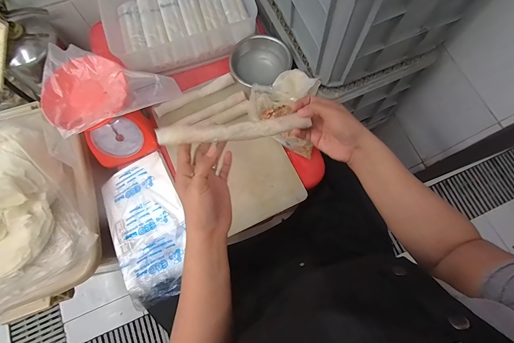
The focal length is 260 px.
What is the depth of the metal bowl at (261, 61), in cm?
67.6
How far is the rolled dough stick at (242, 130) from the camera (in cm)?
40.5
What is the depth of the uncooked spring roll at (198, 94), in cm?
67.6
